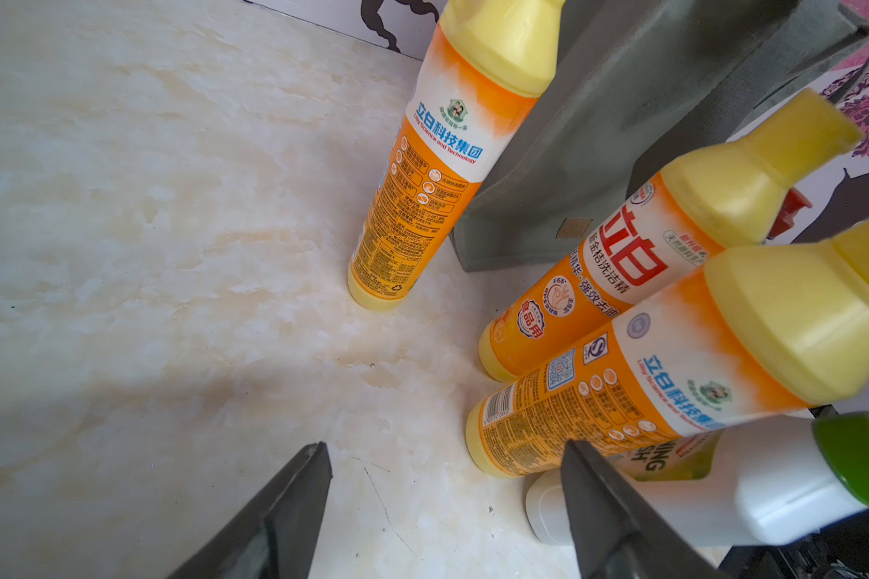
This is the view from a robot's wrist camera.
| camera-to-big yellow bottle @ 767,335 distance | 3.9 inches |
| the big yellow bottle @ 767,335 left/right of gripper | right |
